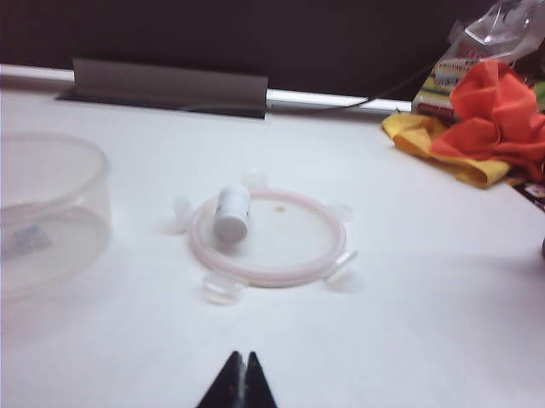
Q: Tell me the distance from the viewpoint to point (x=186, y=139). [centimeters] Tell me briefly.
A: From where the picture was taken, point (x=186, y=139) is about 57.9cm away.
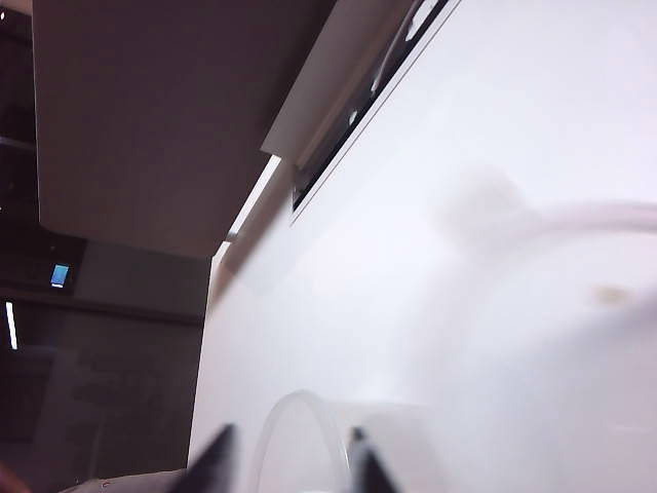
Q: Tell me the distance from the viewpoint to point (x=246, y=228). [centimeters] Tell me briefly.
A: From where the picture was taken, point (x=246, y=228) is about 87.7cm away.
